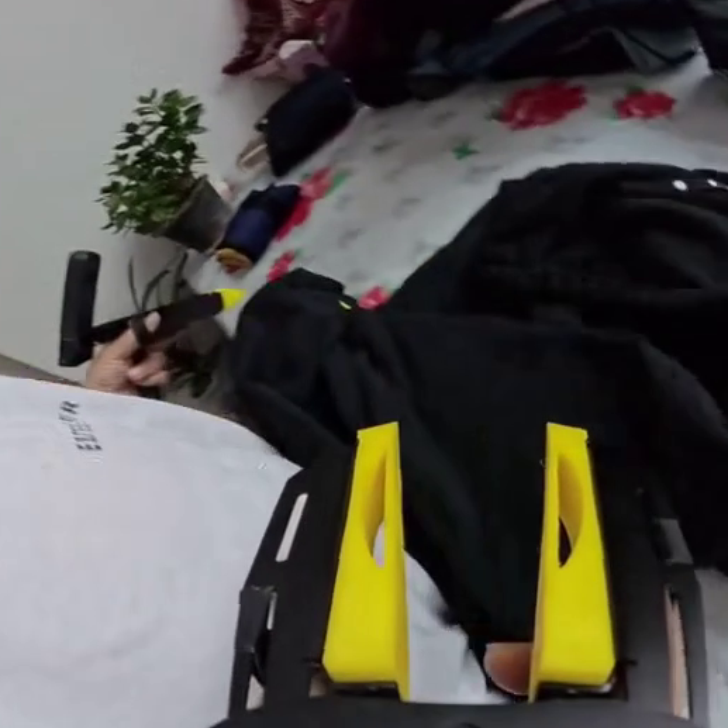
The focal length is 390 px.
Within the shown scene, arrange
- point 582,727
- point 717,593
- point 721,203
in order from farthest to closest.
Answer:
point 721,203 → point 717,593 → point 582,727

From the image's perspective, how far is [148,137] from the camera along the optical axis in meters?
1.287

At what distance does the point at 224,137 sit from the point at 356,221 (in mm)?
1394

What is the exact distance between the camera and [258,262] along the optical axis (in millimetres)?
1150

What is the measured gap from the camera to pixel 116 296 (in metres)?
1.739

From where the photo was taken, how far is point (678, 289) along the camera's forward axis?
0.283 metres

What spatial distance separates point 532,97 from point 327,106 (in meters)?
0.782

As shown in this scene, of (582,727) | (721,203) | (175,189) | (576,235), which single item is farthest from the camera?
(175,189)

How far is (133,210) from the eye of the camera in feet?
4.102

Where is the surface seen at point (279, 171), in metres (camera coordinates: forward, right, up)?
(1.369, -0.323, 0.696)

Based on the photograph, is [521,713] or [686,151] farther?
[686,151]

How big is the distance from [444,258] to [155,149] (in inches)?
52.03

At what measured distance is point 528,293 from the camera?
15.92 inches

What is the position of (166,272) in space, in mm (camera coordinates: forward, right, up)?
(1757, -922, 443)

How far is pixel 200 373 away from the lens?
2.028m

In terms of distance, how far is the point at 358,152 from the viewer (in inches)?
41.43

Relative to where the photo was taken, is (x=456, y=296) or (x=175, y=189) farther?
(x=175, y=189)

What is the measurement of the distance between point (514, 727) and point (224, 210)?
1.689 metres

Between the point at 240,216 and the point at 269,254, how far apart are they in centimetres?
25.8

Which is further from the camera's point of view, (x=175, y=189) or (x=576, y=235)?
(x=175, y=189)

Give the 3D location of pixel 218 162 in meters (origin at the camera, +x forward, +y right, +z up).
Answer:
(1.814, -0.737, 0.994)

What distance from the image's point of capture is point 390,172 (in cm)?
88.0

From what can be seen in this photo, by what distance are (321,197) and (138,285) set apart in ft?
3.892
